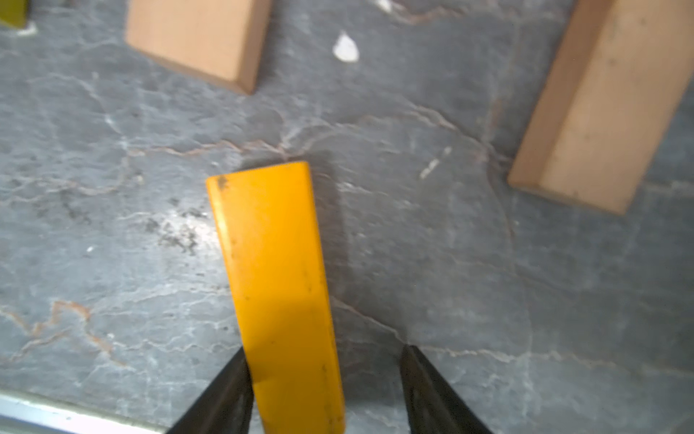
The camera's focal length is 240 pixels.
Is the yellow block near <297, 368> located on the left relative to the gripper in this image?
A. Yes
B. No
A. Yes
